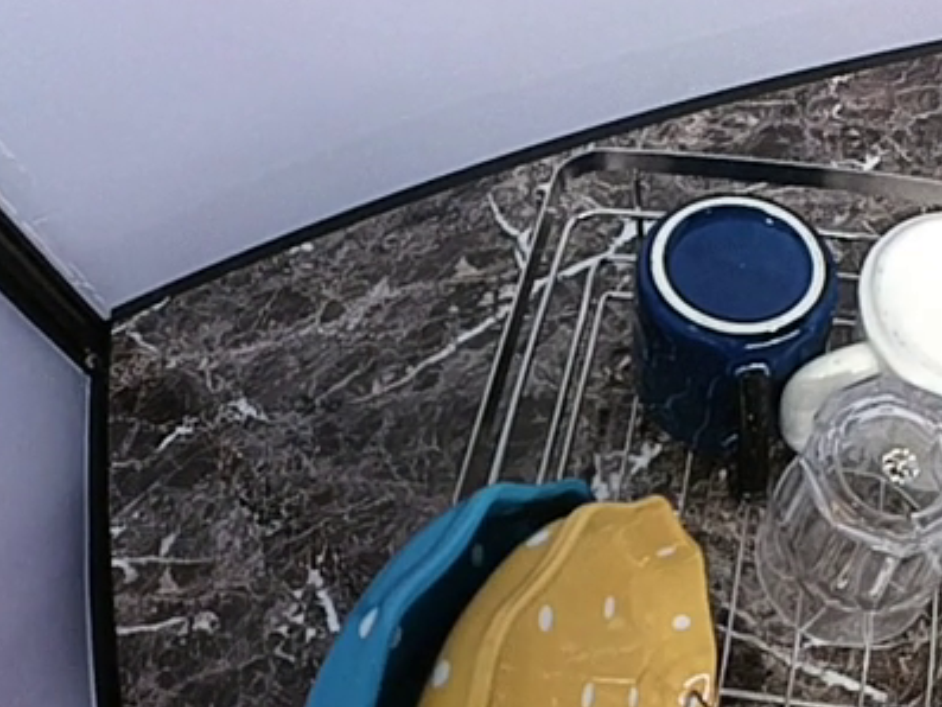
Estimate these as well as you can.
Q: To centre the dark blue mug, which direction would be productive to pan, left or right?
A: right
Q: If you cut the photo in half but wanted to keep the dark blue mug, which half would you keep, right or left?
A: right
